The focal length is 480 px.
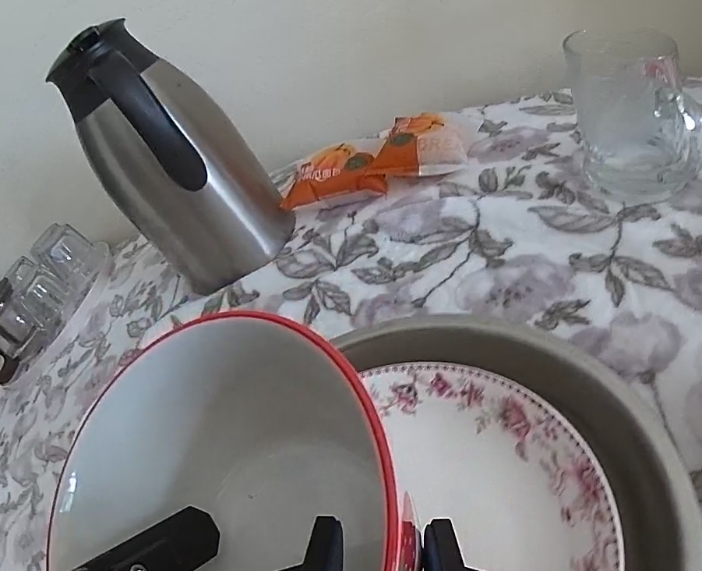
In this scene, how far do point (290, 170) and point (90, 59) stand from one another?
0.292 meters

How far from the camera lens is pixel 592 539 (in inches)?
5.27

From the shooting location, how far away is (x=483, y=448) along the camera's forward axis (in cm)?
19.0

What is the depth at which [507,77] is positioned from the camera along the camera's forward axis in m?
0.498

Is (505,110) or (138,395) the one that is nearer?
(138,395)

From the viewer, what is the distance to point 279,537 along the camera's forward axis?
0.137 metres

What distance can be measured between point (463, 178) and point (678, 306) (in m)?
0.207

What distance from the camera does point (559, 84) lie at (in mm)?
487

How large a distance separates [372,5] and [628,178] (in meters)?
0.330

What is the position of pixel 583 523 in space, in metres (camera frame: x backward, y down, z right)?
(-0.142, 0.082, 0.084)

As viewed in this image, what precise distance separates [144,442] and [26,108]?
26.49 inches

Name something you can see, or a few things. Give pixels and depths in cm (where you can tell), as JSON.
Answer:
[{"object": "pink-flowered plate", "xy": [516, 480], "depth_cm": 17.4}, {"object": "grey metal pan", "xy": [657, 514], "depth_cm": 12.3}, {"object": "steel thermos jug", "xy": [166, 144], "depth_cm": 30.9}, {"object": "glass mug", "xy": [633, 113]}]

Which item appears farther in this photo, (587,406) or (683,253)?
(683,253)

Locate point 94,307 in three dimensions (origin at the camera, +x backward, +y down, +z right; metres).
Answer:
(-0.588, 0.012, -0.347)

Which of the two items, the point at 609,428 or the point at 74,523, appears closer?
the point at 74,523

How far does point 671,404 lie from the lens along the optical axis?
195 millimetres

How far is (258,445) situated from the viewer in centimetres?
15.4

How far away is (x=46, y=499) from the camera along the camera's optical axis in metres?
0.364
